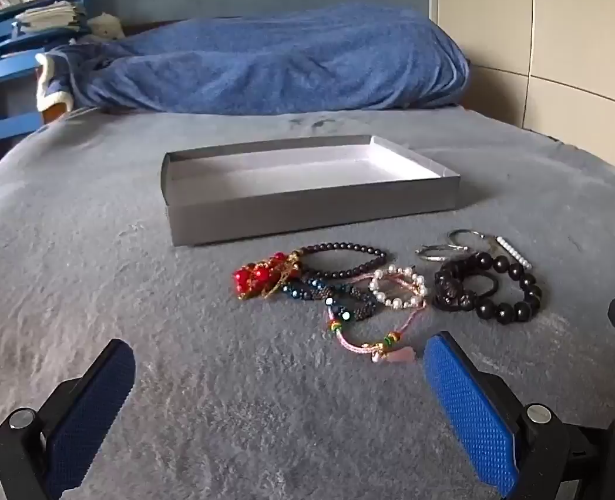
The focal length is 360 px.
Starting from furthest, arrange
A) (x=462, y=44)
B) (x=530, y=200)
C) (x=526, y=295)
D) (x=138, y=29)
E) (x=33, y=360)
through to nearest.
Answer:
(x=462, y=44) > (x=138, y=29) > (x=530, y=200) > (x=526, y=295) > (x=33, y=360)

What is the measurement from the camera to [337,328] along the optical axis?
0.207m

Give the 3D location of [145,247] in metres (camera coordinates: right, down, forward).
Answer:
(-0.135, -0.002, 0.283)

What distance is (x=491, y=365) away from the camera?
0.178 m

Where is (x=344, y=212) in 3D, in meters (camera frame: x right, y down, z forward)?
(0.033, -0.033, 0.319)

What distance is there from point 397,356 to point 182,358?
0.115 m

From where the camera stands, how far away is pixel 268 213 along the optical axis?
29.2cm

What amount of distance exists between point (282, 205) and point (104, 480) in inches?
9.23

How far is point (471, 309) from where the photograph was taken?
0.731 ft

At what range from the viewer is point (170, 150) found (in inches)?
21.68

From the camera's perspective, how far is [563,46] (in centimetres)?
106.1

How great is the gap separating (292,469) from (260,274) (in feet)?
0.432

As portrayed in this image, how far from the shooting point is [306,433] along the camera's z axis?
146 mm

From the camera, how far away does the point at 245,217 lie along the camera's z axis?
286 millimetres

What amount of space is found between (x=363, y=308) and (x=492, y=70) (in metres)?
1.846

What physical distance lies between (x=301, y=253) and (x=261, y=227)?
4.3 cm

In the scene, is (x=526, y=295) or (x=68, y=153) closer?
(x=526, y=295)

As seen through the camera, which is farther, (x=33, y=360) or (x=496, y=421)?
(x=33, y=360)

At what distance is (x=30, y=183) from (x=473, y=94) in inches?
77.96

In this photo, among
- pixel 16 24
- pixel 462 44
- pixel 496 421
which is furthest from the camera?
pixel 462 44

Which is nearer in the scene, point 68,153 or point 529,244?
point 529,244

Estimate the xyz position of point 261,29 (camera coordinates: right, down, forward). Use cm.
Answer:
(-15.1, -77.4, 109.5)

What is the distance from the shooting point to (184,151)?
0.421 m
